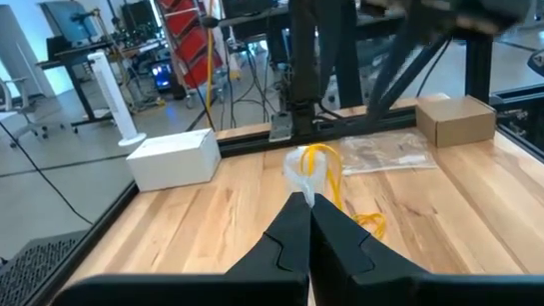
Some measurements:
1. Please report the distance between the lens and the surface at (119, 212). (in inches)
24.4 inches
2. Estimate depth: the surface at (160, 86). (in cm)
420.5 centimeters
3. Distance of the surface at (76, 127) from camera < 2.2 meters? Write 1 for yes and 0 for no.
0
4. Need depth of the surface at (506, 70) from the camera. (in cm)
272.5 centimeters
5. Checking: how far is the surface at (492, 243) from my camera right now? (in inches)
14.5 inches
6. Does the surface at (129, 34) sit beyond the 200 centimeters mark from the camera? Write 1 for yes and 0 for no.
1
